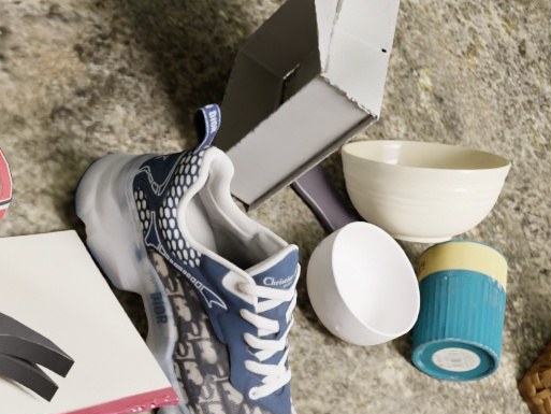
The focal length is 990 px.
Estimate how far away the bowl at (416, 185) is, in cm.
89.6
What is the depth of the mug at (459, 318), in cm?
91.4
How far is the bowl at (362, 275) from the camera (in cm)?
84.1
